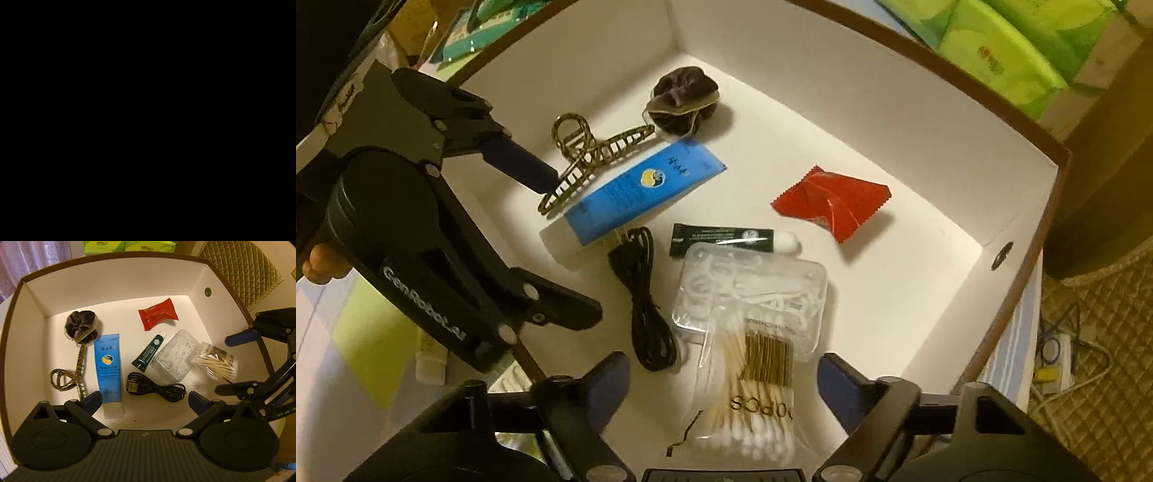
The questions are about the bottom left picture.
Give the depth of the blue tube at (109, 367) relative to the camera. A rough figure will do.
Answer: around 20 cm
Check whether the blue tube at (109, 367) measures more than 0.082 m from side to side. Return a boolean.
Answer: false
